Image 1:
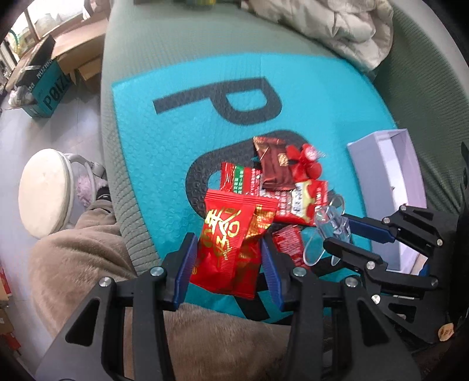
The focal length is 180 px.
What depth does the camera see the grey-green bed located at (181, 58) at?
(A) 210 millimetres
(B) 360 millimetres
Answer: (A)
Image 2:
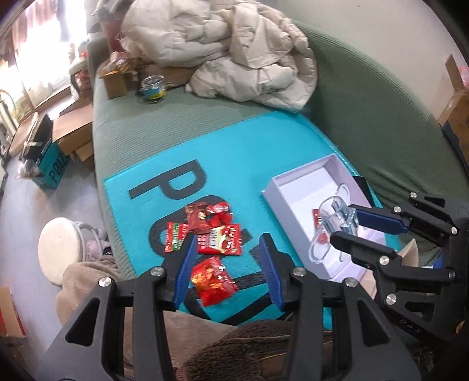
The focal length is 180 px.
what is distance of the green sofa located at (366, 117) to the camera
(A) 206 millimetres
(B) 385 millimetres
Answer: (B)
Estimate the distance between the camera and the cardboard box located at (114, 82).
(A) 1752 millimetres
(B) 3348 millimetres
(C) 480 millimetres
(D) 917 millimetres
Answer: (C)
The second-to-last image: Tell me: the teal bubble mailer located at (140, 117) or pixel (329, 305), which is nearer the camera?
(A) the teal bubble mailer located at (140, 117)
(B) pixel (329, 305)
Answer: (B)
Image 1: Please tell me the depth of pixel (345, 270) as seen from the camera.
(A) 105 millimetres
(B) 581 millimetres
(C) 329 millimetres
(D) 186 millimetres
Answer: (D)
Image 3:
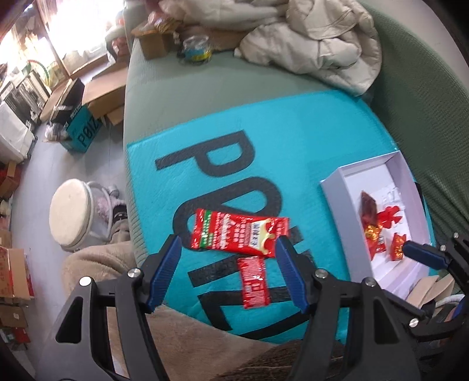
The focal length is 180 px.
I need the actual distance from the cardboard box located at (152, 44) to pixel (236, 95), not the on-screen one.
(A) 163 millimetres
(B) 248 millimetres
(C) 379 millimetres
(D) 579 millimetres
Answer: (C)
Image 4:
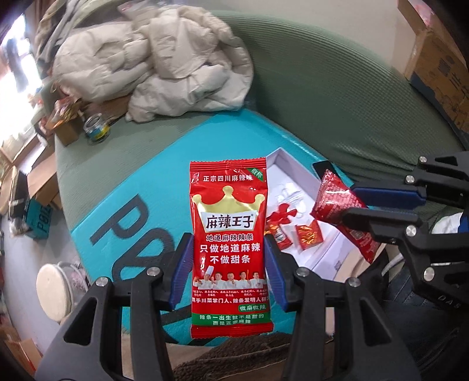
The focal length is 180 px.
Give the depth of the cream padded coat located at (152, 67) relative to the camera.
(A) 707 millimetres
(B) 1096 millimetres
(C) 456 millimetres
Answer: (C)
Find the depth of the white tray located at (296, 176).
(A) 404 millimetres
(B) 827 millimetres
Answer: (A)
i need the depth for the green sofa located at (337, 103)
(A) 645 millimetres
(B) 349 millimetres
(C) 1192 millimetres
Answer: (B)
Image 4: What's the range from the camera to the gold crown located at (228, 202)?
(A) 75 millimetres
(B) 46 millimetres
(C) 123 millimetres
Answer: (C)
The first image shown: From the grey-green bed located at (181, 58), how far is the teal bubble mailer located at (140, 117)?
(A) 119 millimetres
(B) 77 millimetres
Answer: (A)
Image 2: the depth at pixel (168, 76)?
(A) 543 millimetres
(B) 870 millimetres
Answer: (A)
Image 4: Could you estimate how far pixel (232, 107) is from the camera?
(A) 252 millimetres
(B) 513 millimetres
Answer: (B)
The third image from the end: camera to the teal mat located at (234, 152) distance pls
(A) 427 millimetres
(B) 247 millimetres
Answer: (A)
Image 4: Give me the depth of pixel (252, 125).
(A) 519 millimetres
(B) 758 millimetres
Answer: (A)
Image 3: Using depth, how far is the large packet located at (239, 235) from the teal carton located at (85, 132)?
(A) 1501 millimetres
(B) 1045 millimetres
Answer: (B)
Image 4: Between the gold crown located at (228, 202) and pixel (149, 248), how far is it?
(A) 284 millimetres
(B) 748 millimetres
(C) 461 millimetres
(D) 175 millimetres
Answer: (A)
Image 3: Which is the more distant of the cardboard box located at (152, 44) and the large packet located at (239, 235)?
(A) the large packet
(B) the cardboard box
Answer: (B)
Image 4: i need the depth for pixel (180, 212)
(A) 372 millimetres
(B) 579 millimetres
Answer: (A)
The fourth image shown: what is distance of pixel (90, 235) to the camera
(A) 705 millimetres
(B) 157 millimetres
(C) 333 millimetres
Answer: (C)
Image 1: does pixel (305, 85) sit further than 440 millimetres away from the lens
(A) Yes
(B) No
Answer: (B)
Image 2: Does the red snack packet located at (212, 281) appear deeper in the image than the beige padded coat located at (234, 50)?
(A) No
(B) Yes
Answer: (A)
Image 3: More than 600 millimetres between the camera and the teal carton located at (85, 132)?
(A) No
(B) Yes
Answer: (B)
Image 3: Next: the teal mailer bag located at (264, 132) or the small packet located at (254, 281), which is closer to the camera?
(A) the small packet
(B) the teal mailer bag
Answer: (A)
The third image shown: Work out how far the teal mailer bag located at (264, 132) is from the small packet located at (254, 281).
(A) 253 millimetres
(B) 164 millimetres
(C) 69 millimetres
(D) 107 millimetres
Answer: (A)
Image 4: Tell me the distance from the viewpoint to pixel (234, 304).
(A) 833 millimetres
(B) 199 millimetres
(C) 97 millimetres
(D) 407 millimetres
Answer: (C)
